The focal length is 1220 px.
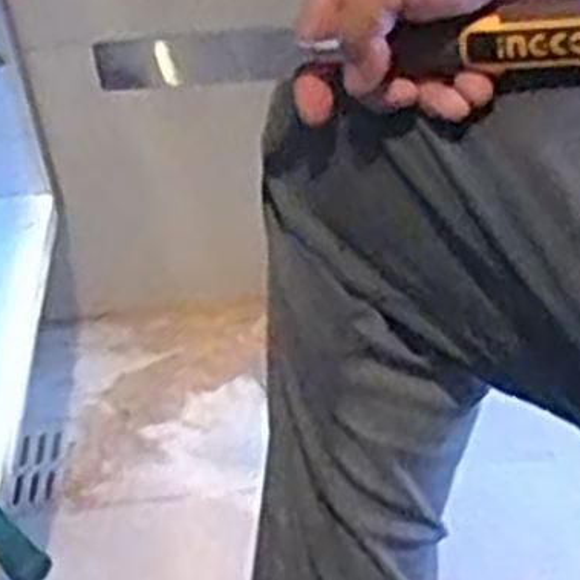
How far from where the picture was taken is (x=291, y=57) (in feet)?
1.945

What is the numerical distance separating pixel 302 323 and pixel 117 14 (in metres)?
0.370

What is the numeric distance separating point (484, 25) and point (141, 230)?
606mm

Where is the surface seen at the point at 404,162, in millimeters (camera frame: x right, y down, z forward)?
(56, -61, 587)

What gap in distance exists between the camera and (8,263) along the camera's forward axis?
996 mm

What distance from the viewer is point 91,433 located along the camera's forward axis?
107.2 cm

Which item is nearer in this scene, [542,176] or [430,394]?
[542,176]

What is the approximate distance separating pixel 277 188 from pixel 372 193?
8.7 centimetres

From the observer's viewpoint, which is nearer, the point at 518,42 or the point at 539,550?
the point at 518,42

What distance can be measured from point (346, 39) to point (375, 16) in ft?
0.065

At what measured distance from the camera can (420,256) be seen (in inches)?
23.41

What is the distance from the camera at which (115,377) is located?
1.116 meters

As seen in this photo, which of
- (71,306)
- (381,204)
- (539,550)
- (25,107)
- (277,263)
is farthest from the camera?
(71,306)

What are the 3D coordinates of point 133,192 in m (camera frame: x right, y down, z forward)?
(-0.135, -0.086, 1.069)

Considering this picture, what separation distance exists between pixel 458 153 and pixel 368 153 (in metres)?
0.058

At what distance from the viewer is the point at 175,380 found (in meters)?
1.105

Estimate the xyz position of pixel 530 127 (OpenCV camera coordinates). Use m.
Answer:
(0.110, -0.074, 0.551)

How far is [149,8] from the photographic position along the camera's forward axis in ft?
3.024

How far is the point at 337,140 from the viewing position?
617 mm

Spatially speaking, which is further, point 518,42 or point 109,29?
point 109,29

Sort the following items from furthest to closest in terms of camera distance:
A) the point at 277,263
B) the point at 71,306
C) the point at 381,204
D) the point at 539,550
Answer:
the point at 71,306 > the point at 539,550 > the point at 277,263 > the point at 381,204

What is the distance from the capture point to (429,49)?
1.810 ft

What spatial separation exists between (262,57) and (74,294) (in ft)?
1.964
